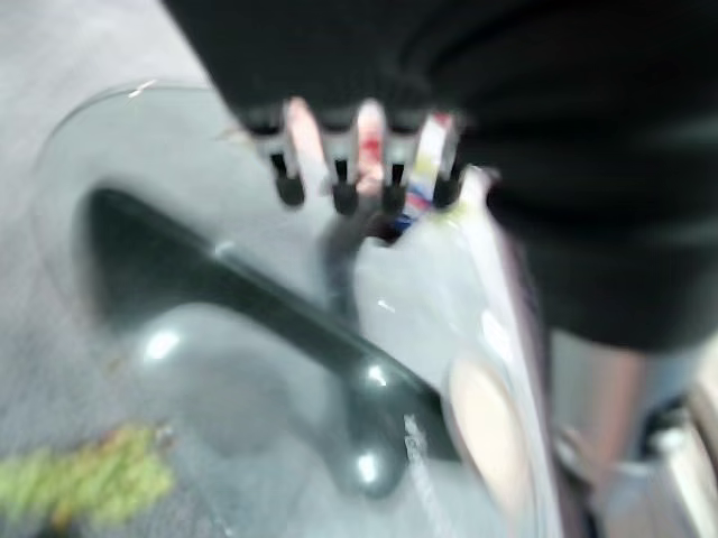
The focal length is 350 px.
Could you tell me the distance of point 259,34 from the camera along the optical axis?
0.194 ft

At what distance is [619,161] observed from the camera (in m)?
0.041

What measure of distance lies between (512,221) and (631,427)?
0.068 metres

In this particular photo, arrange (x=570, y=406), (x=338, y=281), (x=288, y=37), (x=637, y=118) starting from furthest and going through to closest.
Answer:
(x=338, y=281)
(x=570, y=406)
(x=288, y=37)
(x=637, y=118)

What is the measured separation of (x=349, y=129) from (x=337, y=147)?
1.4 cm

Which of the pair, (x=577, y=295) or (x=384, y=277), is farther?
(x=384, y=277)

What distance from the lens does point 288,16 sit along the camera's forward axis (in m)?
0.065

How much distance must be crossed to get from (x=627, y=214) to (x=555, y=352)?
0.027 m

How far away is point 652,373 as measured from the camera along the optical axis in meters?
0.053

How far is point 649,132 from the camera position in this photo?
0.038 metres

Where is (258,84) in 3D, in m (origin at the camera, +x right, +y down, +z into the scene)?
(-0.022, -0.040, 0.070)

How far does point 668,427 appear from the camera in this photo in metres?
0.085

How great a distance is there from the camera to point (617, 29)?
0.114 feet

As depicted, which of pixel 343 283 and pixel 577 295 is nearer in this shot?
pixel 577 295

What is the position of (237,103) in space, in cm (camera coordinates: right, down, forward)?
(-2.8, -4.0, 7.7)

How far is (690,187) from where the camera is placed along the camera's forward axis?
3.9cm

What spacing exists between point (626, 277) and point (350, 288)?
455 millimetres

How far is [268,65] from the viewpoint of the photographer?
66 millimetres

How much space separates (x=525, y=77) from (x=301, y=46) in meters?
0.039

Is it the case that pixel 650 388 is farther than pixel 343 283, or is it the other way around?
pixel 343 283

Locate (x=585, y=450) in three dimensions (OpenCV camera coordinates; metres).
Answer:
(0.062, 0.046, 0.102)

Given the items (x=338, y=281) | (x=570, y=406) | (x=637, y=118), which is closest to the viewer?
(x=637, y=118)
